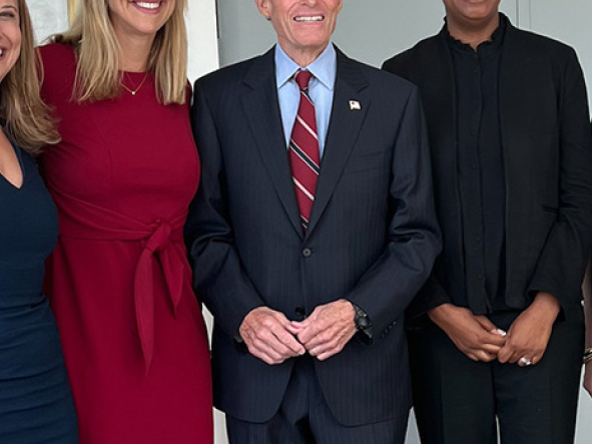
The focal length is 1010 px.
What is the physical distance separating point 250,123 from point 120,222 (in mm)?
401

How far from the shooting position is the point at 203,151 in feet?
8.42

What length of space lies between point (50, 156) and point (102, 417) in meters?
0.63

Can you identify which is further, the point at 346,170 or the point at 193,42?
the point at 193,42

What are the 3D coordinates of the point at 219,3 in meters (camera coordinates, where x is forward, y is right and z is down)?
(3.62, -0.27, -0.78)

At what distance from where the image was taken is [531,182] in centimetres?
266

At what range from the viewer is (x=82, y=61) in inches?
97.0

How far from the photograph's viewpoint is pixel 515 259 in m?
2.65

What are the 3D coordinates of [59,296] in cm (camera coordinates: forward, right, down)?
(242, -55, 17)

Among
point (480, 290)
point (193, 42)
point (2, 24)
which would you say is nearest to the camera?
point (2, 24)

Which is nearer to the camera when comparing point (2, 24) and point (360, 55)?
point (2, 24)

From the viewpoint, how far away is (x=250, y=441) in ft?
8.24

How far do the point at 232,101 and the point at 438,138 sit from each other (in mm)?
573

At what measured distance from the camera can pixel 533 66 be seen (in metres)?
2.72

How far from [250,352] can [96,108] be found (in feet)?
2.26

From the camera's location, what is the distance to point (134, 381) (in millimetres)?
2440

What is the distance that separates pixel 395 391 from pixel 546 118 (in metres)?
0.83

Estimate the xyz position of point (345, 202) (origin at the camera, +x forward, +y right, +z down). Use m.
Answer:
(2.45, 0.12, -0.05)

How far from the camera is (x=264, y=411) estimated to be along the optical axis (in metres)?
2.47

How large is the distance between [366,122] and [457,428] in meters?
0.88

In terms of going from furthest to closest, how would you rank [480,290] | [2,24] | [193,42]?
[193,42], [480,290], [2,24]

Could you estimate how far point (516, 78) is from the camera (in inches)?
107

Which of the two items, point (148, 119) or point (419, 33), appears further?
point (419, 33)
